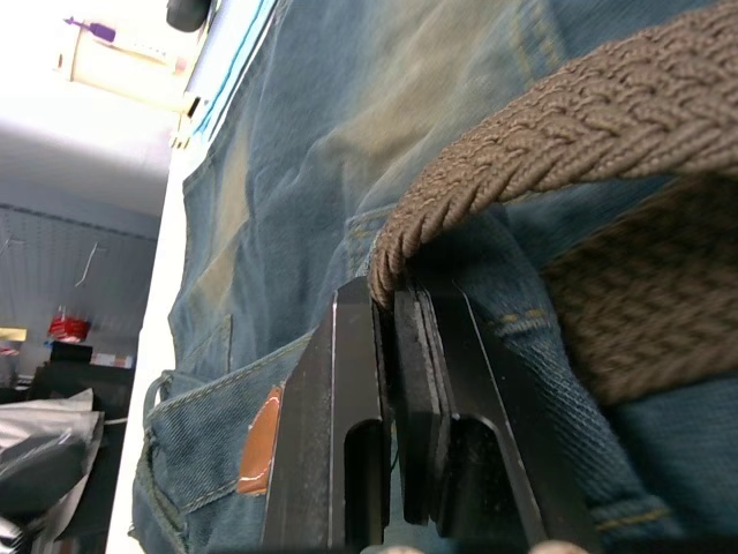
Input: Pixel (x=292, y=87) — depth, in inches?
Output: 10.1 in
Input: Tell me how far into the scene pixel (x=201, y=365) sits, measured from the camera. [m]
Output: 0.287 m
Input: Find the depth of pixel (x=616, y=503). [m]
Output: 0.069 m
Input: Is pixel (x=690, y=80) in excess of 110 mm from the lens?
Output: No
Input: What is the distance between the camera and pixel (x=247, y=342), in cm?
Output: 21.1 cm
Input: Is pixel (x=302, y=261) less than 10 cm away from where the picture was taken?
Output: No
